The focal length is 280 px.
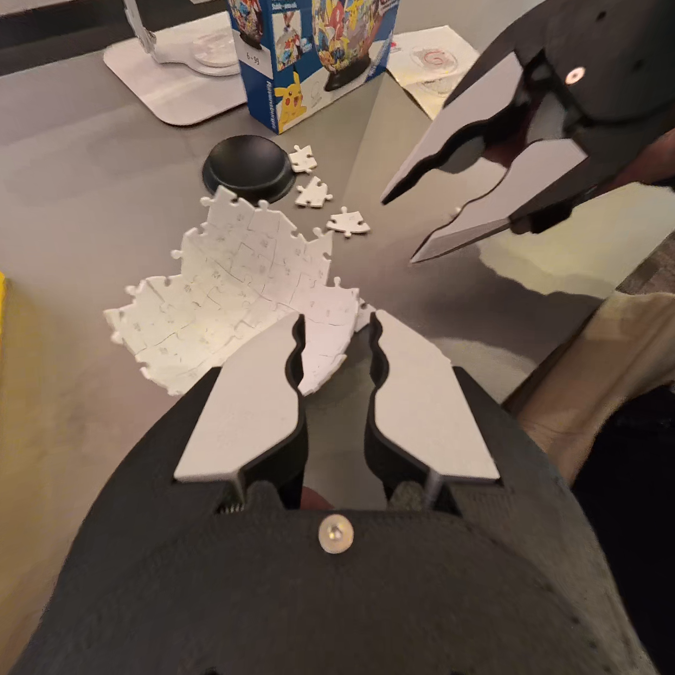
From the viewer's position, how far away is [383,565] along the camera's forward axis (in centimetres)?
4.5

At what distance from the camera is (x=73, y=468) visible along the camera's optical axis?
0.182m

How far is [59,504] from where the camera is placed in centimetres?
17.4

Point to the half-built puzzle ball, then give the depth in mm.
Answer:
(233, 303), 197 mm

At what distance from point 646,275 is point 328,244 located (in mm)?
1753

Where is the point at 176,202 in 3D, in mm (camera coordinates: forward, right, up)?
(265, -151, 126)

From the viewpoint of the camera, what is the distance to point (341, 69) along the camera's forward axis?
313 millimetres

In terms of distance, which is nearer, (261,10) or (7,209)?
(261,10)

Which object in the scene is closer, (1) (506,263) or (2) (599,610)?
(2) (599,610)

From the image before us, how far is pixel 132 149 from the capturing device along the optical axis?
285 mm

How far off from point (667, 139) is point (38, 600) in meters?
0.423

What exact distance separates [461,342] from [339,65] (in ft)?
1.066

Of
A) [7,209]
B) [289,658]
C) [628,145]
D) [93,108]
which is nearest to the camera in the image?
[289,658]

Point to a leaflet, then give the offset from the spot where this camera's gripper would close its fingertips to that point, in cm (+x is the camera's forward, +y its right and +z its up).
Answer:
[431,62], offset (23.9, 12.6, 36.0)

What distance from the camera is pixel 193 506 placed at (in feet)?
0.186

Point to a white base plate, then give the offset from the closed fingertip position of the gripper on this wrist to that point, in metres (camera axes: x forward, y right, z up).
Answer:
(175, 80), offset (0.180, -0.185, 0.283)

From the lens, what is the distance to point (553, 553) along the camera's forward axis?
0.163ft

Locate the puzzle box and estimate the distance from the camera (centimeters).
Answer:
(314, 55), 27.6 centimeters

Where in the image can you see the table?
(398, 230)

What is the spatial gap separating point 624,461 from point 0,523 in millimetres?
393

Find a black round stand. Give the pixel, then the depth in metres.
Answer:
(248, 168), 0.271 metres

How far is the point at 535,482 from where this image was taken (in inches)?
2.38

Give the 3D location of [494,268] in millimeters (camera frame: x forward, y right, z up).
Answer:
(265, 147, 64)
